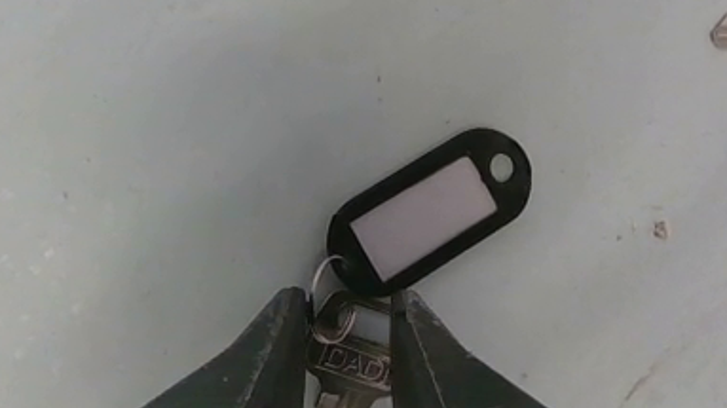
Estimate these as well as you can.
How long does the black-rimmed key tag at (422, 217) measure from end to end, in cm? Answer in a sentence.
The span of the black-rimmed key tag at (422, 217) along its longest direction is 4.8 cm.
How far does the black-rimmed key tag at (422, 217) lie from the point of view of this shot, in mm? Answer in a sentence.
Relative to the camera, the black-rimmed key tag at (422, 217) sits at a depth of 156 mm.
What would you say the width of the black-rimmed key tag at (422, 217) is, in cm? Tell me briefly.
The black-rimmed key tag at (422, 217) is roughly 2.2 cm across.
